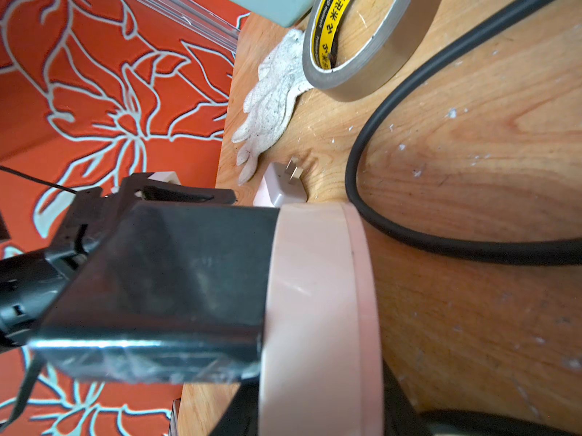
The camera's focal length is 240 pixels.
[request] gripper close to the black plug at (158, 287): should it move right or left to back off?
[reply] Right.
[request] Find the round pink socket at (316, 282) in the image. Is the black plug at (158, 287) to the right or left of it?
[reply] Left.
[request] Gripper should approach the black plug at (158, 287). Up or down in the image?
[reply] Up.
